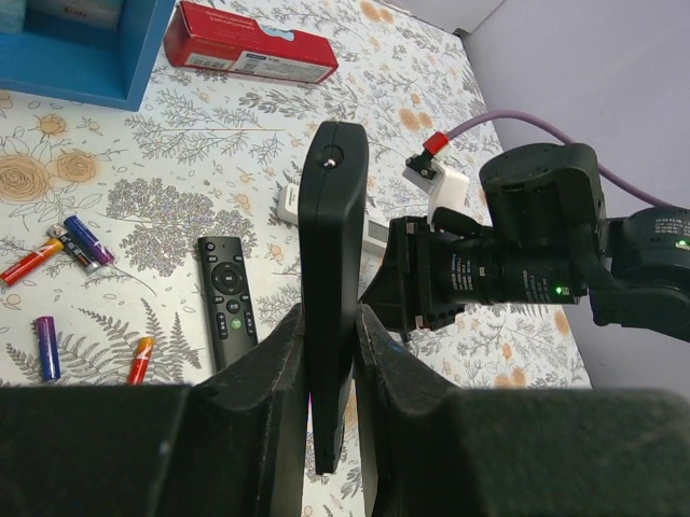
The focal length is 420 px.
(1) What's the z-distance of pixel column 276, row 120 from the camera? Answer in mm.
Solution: 476 mm
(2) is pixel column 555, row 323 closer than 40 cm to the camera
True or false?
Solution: False
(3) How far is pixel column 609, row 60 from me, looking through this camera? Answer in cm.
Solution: 67.8 cm
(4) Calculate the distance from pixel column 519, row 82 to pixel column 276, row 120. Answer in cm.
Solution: 55.6 cm
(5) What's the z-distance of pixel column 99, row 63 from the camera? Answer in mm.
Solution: 361 mm
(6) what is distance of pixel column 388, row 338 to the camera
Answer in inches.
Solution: 4.2 in
